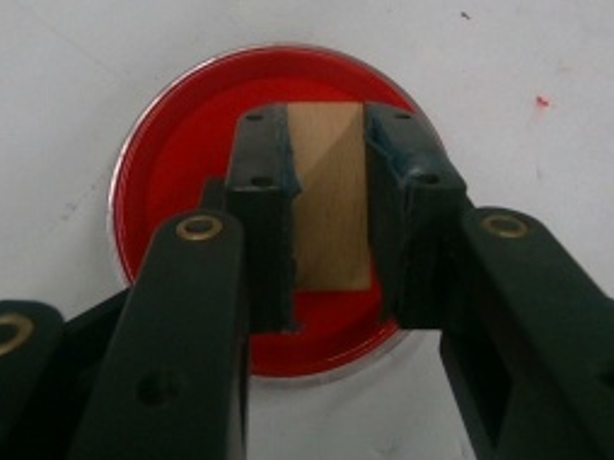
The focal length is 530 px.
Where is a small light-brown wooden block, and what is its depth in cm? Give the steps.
Location: (327, 139)
Edges: (325, 106), (332, 290)
Size in the image = sqrt((332 - 325)**2 + (290 - 106)**2) = 184 px
Actual size ~ 3.6 cm
Depth = focal length * actual size / size in the image = 530 * 3.6 / 184 = 10.4 cm
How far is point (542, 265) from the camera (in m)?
0.07
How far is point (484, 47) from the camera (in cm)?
14.3
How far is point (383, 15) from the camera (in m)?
0.14
